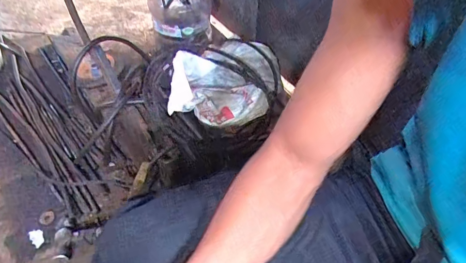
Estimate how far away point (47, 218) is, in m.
0.960
